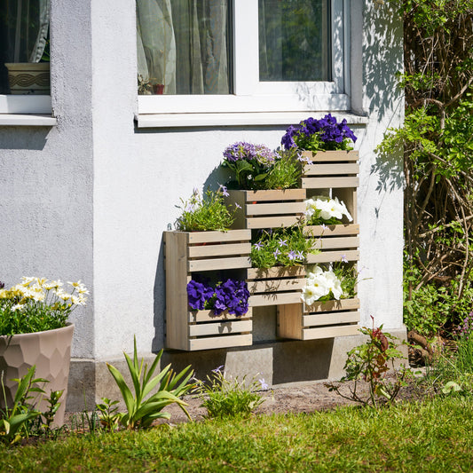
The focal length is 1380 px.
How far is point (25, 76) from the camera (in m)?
9.705
